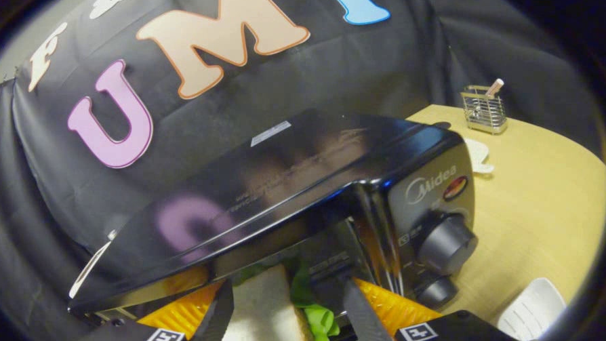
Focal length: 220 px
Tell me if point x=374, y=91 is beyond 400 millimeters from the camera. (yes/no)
Yes
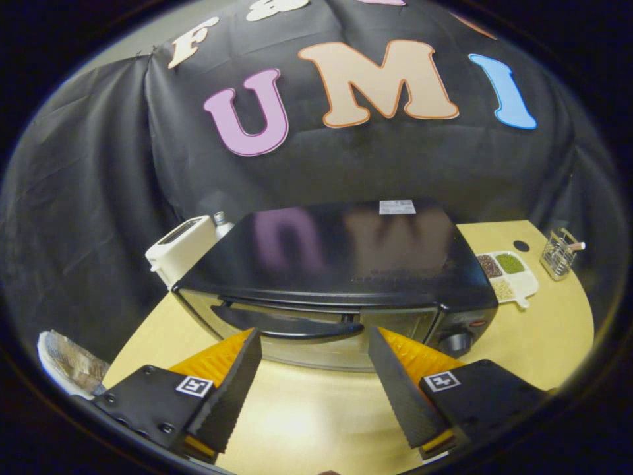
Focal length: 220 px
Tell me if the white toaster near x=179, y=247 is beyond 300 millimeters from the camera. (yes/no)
Yes
